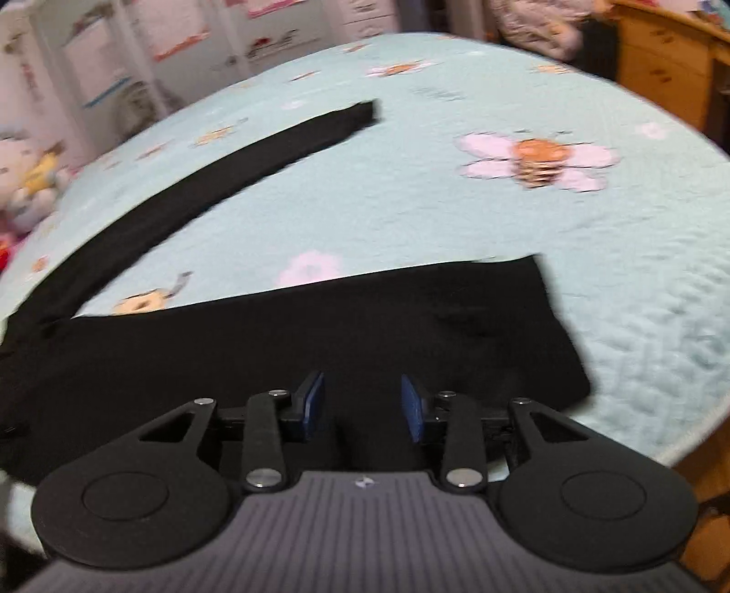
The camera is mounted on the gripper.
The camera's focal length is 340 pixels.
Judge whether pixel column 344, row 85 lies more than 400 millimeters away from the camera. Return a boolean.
True

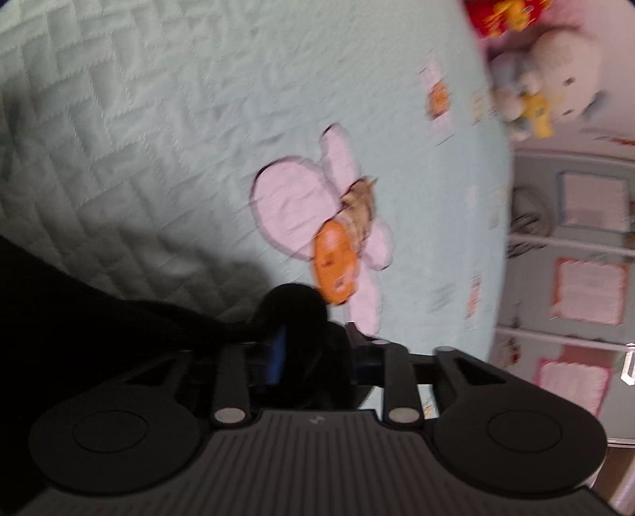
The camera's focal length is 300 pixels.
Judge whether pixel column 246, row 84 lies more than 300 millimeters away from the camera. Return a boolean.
False

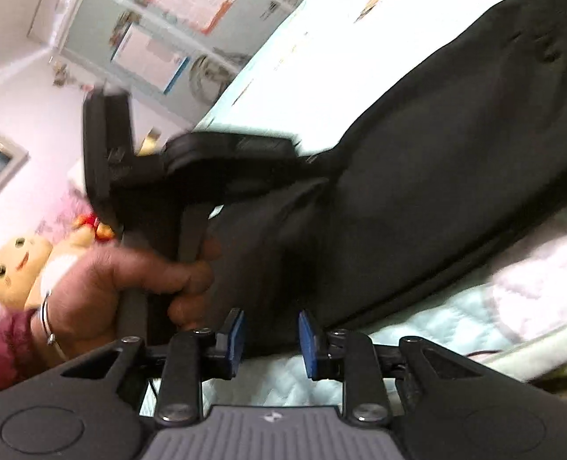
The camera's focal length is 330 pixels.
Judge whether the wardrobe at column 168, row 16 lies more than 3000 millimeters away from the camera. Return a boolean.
False

